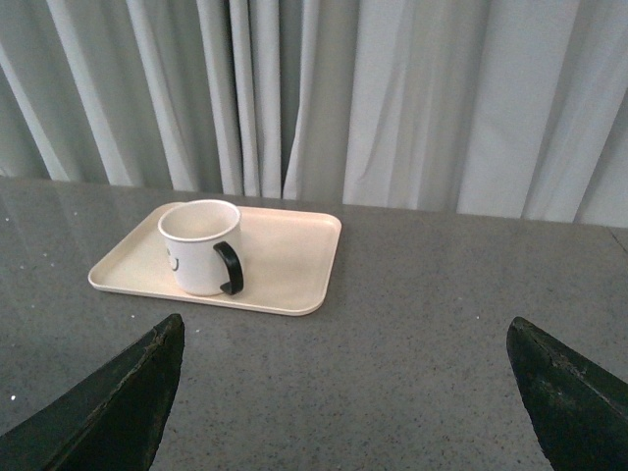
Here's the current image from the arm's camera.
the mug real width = 8.2 cm
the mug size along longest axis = 11.9 cm
